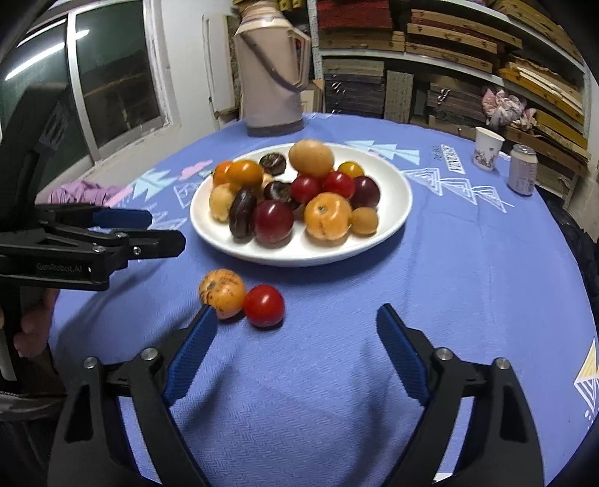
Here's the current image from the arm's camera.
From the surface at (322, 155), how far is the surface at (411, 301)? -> Roughly 153 mm.
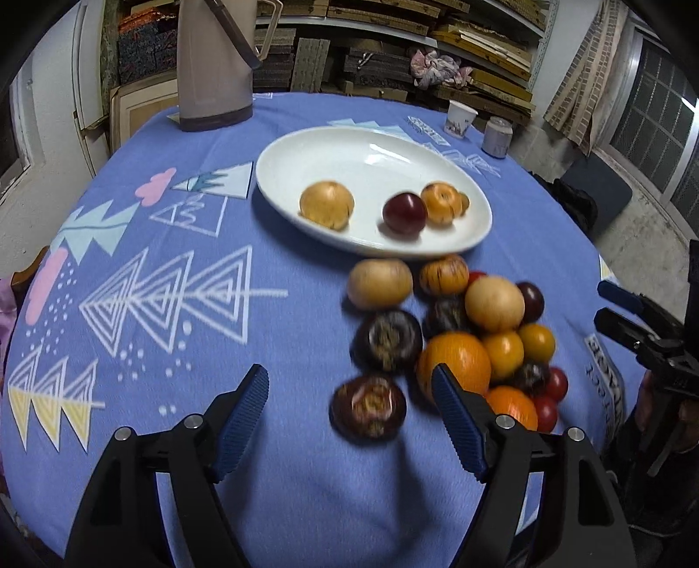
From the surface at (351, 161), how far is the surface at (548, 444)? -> Roughly 350 mm.
